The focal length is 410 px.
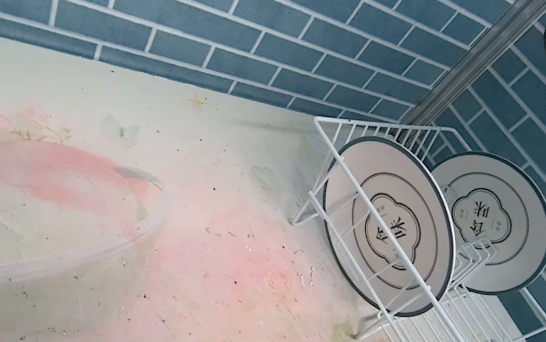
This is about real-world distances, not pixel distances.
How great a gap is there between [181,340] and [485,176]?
43.8 centimetres

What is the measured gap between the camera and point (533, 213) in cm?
52.5

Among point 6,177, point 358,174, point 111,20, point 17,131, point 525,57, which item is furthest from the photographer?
point 525,57

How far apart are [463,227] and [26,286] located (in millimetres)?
551

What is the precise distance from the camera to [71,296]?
298mm

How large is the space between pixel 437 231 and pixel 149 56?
1.376ft

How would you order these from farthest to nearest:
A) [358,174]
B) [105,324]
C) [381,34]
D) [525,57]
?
[525,57] > [381,34] > [358,174] > [105,324]

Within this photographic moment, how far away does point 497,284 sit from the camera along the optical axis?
1.828 ft

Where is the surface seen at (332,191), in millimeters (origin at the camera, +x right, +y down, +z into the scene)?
(65, 27, 506)

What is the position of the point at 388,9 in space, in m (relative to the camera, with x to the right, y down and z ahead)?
(0.163, -0.218, 0.697)

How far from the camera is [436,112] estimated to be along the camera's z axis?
894 mm

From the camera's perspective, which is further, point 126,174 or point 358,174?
point 358,174

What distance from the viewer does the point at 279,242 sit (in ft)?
1.60

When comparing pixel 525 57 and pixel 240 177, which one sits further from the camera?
pixel 525 57

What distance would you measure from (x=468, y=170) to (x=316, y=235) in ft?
0.72

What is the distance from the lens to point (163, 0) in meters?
0.53

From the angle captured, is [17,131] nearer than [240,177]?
Yes

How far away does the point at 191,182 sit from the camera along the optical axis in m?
0.47

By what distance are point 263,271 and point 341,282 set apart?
11.3 cm

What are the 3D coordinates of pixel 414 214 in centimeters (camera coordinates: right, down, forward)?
(13.3, 4.4, 42.7)

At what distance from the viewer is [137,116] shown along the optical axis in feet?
1.60

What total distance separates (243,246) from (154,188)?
11.4cm

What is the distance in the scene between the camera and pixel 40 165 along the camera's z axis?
1.190ft
